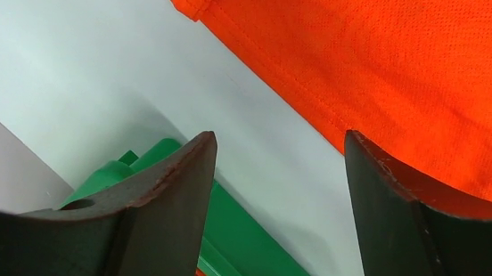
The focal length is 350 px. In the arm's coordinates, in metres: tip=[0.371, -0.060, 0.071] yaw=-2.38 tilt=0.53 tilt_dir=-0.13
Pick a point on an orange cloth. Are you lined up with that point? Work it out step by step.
Orange cloth: pixel (396, 16)
Going straight down, the gripper lands at: (312, 83)
Gap right in the image: about 0.039 m
Gap up in the image: about 0.043 m
Image right, in the arm's axes = (cos(yaw), sin(yaw)) = (cos(-2.38), sin(-2.38)) = (-0.724, -0.690)
Image up, in the arm's axes = (-sin(yaw), cos(yaw)) = (0.690, -0.724)
Move = gap right * image right + gap up * image up = 0.039 * (-0.724, -0.690) + 0.043 * (0.690, -0.724) = (0.001, -0.058) m
Goal = tip + move = (0.371, -0.060) + (0.001, -0.058) = (0.372, -0.118) m
Distance to move = sqrt(0.001^2 + (-0.058)^2) = 0.058 m
Lined up (within 0.02 m)? 0.058 >= 0.02, so no
